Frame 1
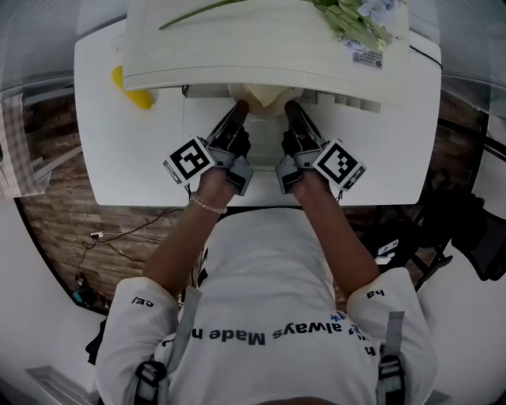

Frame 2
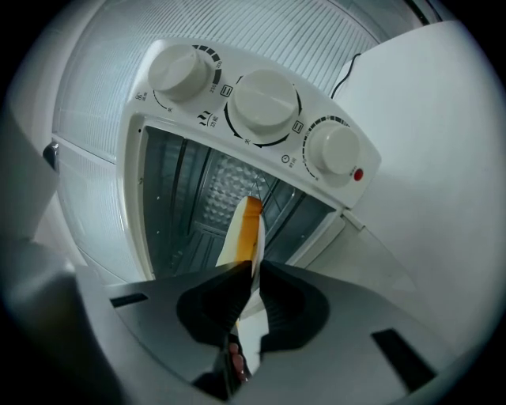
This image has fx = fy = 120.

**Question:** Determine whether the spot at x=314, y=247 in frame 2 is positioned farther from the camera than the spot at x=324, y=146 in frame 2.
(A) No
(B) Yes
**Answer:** B

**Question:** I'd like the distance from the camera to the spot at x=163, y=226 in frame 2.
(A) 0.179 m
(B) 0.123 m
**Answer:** A

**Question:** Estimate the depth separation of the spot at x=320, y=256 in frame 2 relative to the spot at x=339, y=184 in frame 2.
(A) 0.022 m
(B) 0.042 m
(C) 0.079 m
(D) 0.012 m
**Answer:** B

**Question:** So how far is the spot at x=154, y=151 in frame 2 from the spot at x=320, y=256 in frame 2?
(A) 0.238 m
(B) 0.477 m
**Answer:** A

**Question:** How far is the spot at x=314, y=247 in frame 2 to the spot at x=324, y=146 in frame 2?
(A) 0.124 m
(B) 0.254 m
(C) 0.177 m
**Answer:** A

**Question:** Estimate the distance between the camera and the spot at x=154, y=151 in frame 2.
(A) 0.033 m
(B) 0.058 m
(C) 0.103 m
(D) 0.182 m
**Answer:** C

